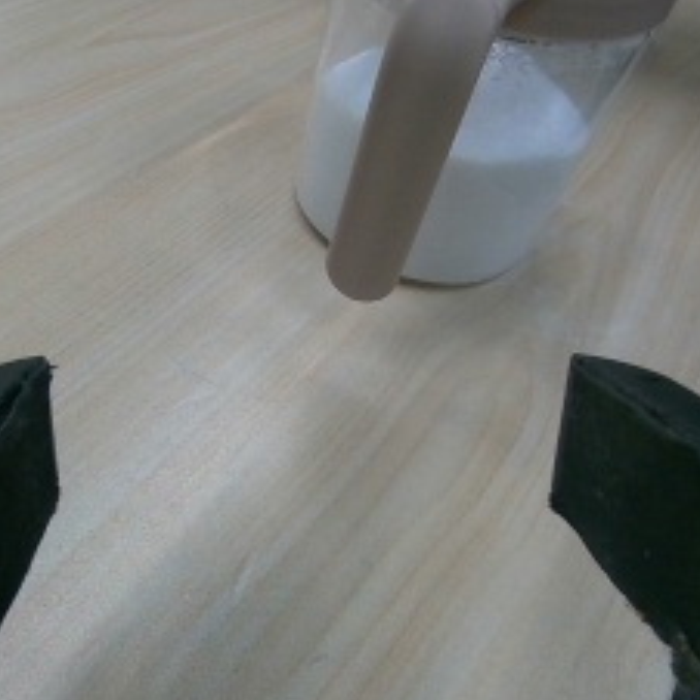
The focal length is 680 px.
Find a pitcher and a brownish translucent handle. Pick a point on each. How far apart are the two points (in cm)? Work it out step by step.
Pitcher: at (438, 165), depth ≈ 13.6 cm
Brownish translucent handle: at (447, 23), depth ≈ 11.9 cm
Gap in the image plane ≈ 2.1 cm
Depth gap = 13.6 - 11.9 = 1.7 cm
Distance = sqrt(gap in the image plane^2 + depth gap^2) = sqrt(2.1^2 + 1.7^2) = 2.7 cm
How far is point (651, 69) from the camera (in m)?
0.317
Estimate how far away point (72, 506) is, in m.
0.143
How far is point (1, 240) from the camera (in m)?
0.191
